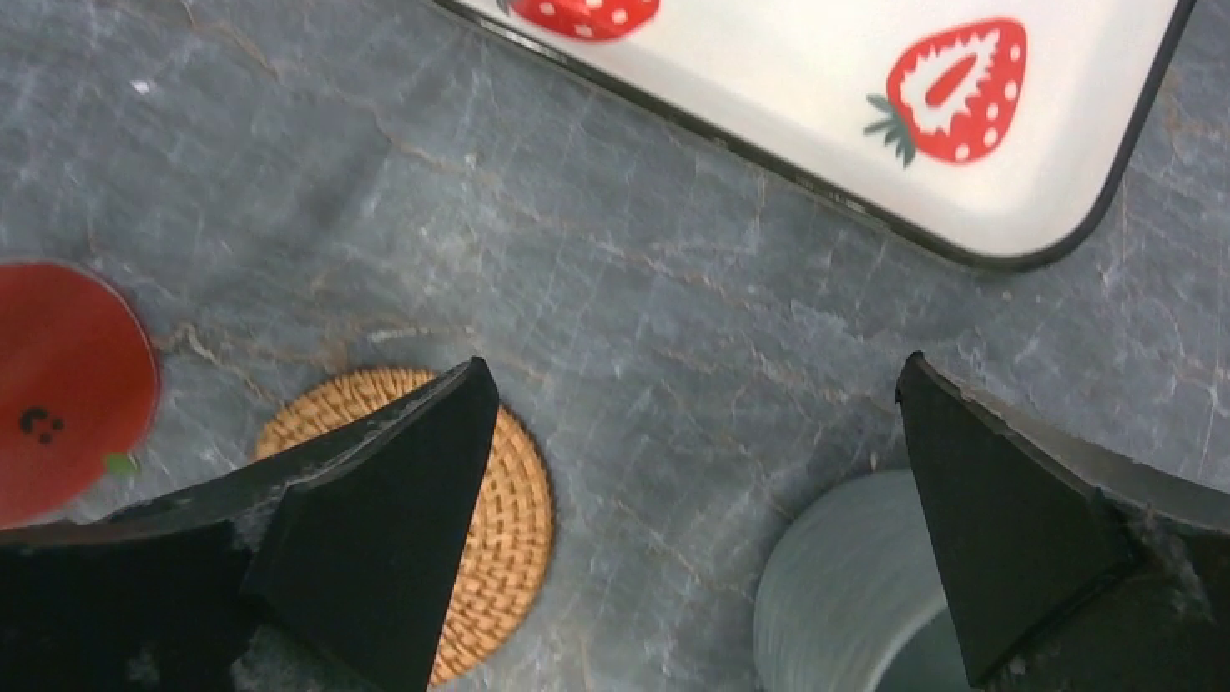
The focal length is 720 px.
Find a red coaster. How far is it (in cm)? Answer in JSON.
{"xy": [75, 351], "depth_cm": 22.2}
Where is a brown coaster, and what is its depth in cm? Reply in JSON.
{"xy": [513, 524], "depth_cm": 22.7}
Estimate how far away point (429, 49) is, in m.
0.24
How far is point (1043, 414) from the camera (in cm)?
25.3
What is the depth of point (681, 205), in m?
0.24
